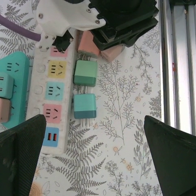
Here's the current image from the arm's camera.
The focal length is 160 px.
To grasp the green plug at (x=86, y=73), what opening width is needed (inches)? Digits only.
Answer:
1.6
